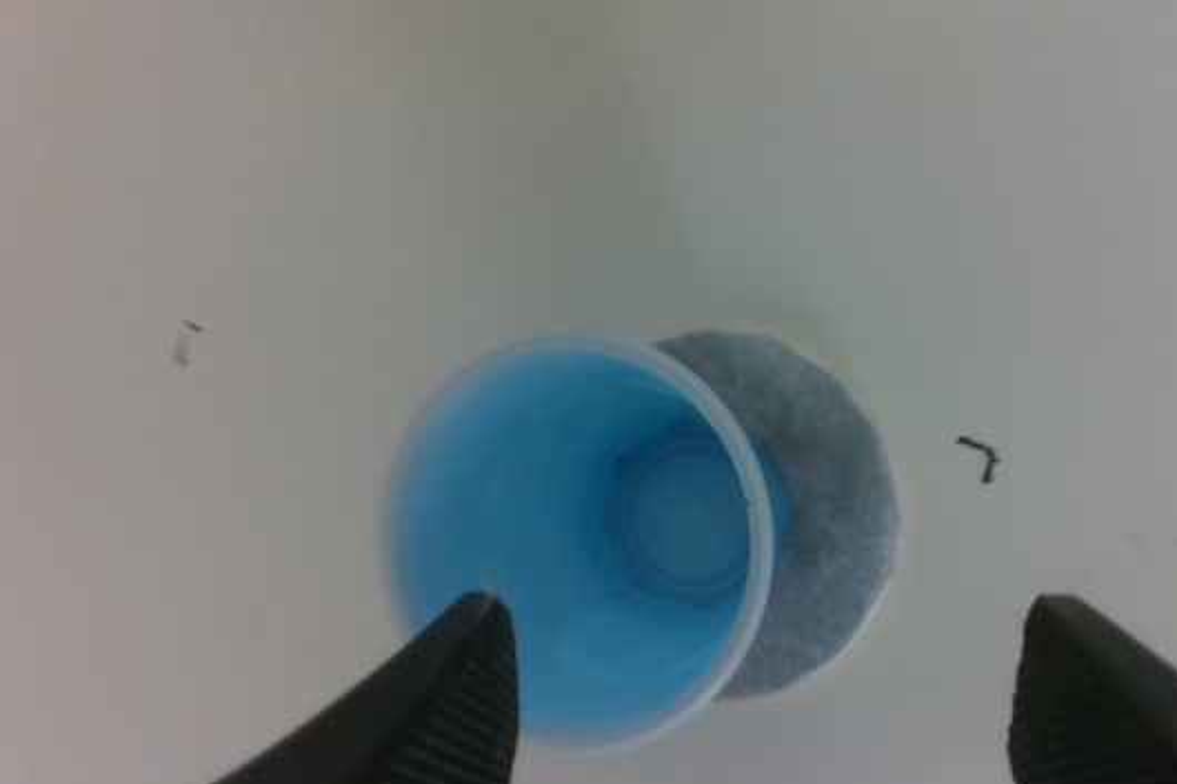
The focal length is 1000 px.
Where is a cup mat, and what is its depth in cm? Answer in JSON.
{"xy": [820, 516], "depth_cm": 25.0}
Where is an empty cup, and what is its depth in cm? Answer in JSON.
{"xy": [582, 534], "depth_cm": 24.9}
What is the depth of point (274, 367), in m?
0.29
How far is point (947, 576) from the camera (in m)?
0.24
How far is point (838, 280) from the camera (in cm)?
25.7
